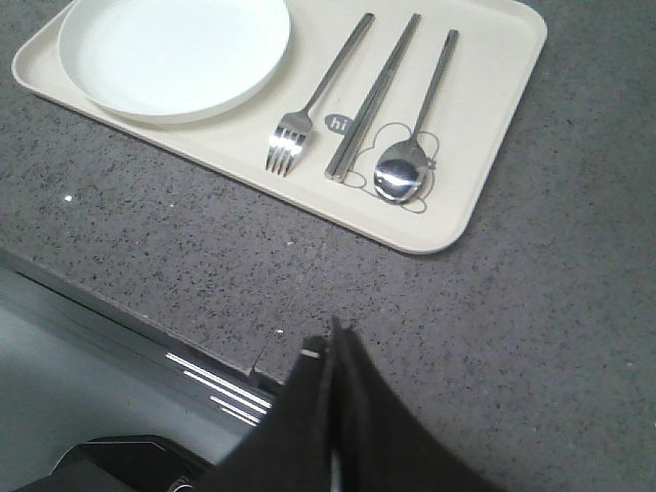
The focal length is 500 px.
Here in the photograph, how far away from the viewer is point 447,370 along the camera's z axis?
29.9 centimetres

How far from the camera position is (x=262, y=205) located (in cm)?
35.5

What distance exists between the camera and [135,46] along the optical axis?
0.421 metres

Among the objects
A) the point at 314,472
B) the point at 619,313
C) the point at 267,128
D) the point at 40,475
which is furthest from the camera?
the point at 40,475

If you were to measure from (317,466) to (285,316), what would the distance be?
25.2cm

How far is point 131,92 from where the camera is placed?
396 millimetres

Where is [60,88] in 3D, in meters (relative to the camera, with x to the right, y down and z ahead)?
(-0.208, -0.114, 0.401)

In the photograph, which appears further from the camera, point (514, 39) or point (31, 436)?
point (31, 436)

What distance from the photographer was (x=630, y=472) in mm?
273

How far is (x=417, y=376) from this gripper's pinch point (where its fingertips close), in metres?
0.195

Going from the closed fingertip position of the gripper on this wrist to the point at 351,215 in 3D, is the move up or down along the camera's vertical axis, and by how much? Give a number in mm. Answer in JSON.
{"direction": "up", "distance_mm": 45}

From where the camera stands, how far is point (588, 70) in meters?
0.416

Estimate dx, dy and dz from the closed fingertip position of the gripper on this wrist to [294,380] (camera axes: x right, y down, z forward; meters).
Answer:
(-0.008, -0.006, -0.026)

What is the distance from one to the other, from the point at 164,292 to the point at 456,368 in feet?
0.612

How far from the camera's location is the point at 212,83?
402mm

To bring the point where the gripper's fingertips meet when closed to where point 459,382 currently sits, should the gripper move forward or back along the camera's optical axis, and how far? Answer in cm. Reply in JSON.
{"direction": "forward", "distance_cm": 17.9}

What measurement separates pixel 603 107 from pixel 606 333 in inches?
7.37

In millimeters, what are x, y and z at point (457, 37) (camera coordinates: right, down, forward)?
(112, -166, 430)

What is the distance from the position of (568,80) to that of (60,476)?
0.904 m

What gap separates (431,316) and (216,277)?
0.456 ft

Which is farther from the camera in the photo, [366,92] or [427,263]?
[366,92]

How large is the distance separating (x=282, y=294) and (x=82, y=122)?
21.2cm

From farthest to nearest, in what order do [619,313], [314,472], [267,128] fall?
[267,128] → [619,313] → [314,472]

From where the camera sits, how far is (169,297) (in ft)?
1.055

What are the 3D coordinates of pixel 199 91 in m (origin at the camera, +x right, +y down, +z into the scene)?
(-0.098, -0.112, 0.397)

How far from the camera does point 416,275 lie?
0.329 metres
